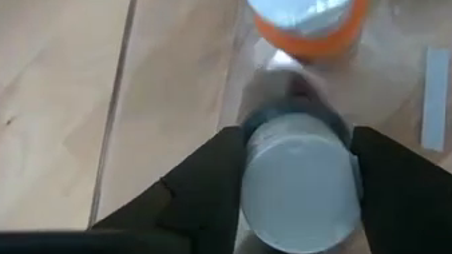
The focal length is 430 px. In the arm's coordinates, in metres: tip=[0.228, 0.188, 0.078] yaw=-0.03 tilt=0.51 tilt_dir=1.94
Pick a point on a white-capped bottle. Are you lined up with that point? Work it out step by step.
White-capped bottle: at (296, 187)
Where the gripper would land: (306, 143)
Gap right in the picture ≈ 0.000 m
Gap up in the picture ≈ -0.008 m
Picture right, in the arm's axes = (cos(yaw), sin(yaw)) = (cos(-0.03), sin(-0.03)) = (1.000, -0.030)
Picture up, in the arm's axes = (-sin(yaw), cos(yaw)) = (0.030, 1.000)
Move = gap right × picture right + gap up × picture up = 0.000 × (1.000, -0.030) + (-0.008) × (0.030, 1.000) = (0.000, -0.008) m
Goal = tip + move = (0.228, 0.188) + (0.000, -0.008) = (0.228, 0.180) m
Distance to move = √(0.000² + (-0.008)²) = 0.008 m
Lined up (within 0.02 m)? 0.008 < 0.02, so yes
